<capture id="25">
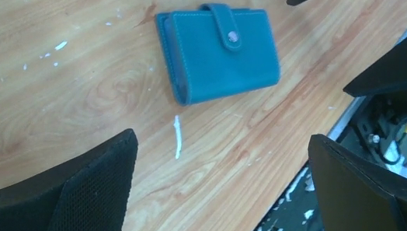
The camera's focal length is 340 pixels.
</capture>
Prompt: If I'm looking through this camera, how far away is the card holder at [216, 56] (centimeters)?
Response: 27.2 centimetres

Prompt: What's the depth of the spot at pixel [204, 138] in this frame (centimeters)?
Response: 28.3 centimetres

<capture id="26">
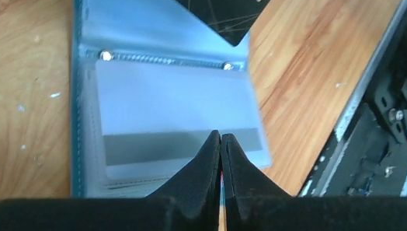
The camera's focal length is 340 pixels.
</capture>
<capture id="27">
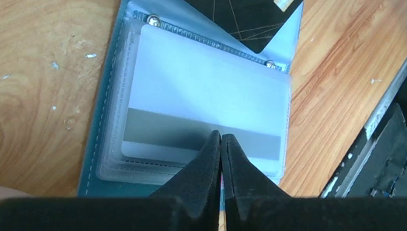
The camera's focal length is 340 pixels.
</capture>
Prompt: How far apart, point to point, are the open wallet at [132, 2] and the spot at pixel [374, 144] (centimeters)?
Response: 21.7 centimetres

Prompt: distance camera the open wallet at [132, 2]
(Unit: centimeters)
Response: 13.9 centimetres

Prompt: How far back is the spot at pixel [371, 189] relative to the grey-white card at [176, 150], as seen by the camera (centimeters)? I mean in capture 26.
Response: 12.8 centimetres

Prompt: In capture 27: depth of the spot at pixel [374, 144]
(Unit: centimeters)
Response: 26.0 centimetres

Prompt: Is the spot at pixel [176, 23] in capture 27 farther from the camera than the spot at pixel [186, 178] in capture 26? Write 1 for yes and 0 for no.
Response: 1

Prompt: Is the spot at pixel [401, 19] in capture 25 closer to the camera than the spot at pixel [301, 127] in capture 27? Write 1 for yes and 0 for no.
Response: 0

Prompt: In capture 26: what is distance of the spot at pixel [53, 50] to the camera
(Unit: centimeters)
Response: 15.2 centimetres

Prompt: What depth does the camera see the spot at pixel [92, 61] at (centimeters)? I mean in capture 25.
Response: 23.9 centimetres

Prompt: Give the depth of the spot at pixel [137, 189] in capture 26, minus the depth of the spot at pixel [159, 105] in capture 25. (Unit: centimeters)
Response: -11.5 centimetres

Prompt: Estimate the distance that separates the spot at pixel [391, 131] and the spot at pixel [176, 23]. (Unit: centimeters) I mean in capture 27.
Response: 21.8 centimetres

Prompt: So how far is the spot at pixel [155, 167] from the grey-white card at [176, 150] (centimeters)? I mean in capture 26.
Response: 1.4 centimetres

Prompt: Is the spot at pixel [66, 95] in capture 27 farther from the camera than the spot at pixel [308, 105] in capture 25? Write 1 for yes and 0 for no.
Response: 0

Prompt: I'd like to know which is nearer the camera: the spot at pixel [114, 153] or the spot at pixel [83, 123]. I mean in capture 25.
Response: the spot at pixel [114, 153]

